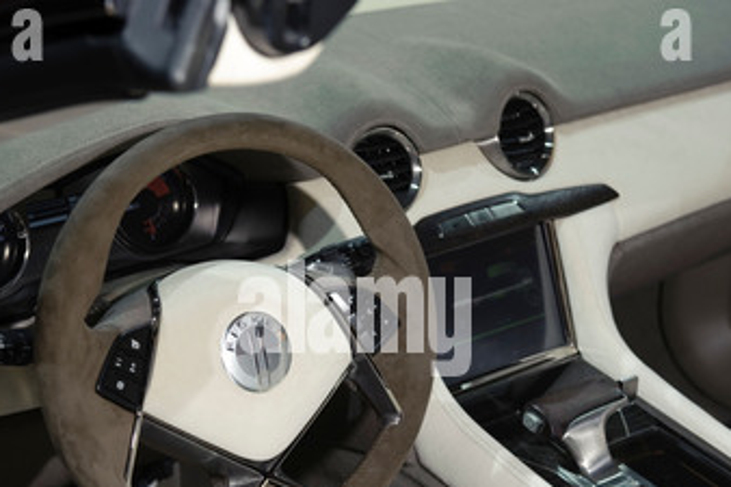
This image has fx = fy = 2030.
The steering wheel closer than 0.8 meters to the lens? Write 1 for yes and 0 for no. 0
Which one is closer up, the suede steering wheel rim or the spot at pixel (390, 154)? The suede steering wheel rim
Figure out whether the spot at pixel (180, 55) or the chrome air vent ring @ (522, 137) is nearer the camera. The spot at pixel (180, 55)
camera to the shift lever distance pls 2.06 meters
